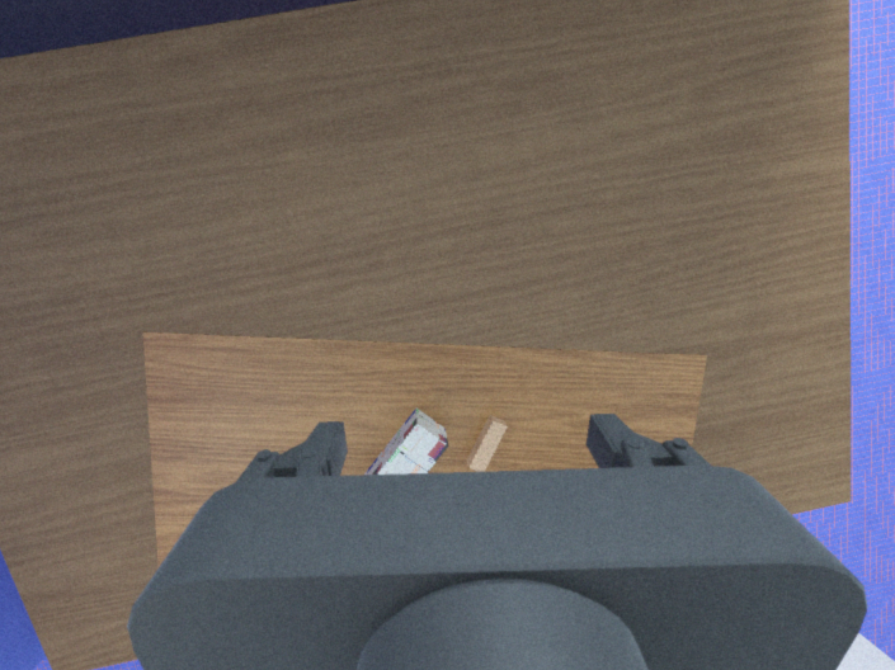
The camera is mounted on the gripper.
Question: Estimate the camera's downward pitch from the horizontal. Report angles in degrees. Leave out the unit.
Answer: 80

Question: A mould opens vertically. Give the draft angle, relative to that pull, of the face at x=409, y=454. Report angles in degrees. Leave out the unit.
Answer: 90

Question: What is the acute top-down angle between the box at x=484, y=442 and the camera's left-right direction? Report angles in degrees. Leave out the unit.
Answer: 64

